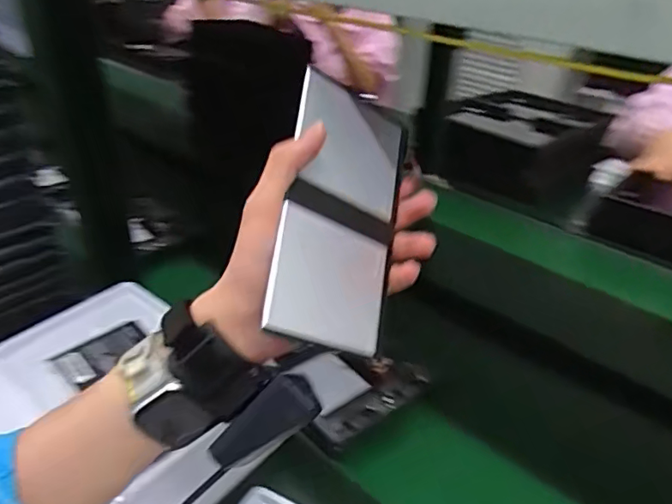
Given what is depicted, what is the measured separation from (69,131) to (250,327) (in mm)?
1048

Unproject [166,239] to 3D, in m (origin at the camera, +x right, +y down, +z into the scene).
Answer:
(-0.267, -0.019, 0.857)

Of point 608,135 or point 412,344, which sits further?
point 608,135

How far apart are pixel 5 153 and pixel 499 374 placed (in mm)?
656

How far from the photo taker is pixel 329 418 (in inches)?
21.70

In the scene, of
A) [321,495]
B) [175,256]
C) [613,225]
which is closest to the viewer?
[321,495]

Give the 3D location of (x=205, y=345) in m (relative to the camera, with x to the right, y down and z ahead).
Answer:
(-0.076, 0.055, 0.315)

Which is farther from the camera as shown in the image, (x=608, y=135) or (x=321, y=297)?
(x=608, y=135)

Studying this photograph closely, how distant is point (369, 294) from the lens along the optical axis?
342 mm

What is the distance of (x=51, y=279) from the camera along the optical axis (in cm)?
71.0

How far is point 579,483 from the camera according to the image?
25.97 inches

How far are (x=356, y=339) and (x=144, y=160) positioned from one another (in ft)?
3.655

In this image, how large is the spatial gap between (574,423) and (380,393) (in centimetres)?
27.6

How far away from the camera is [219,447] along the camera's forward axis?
319 millimetres

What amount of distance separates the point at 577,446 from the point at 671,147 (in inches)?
23.01

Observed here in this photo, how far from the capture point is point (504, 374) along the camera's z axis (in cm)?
69.9

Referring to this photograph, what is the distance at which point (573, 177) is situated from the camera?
107.7 cm

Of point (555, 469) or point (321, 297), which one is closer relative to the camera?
point (321, 297)

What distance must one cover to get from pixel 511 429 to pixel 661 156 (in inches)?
23.51

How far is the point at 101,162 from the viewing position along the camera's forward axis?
49.73 inches

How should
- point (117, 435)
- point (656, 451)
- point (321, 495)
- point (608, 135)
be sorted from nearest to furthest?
point (117, 435), point (321, 495), point (656, 451), point (608, 135)

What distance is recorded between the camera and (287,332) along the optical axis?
30.0 cm

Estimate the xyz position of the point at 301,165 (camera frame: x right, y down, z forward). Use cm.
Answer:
(-2.0, -5.0, 31.5)
